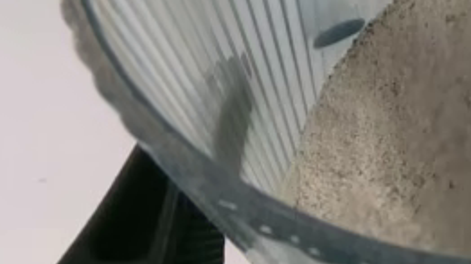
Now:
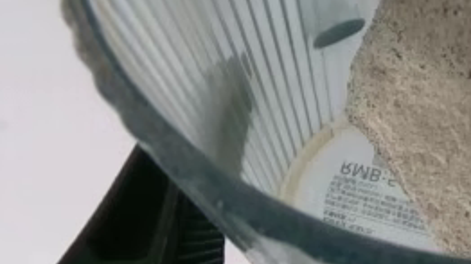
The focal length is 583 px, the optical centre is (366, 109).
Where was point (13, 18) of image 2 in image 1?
out of view
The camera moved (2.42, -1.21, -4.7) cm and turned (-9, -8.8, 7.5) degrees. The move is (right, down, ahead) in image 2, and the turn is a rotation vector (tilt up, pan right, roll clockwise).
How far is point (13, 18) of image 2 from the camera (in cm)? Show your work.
Same point in image 1: out of view, so can't triangulate
Depth by eye ≈ 34.6 cm
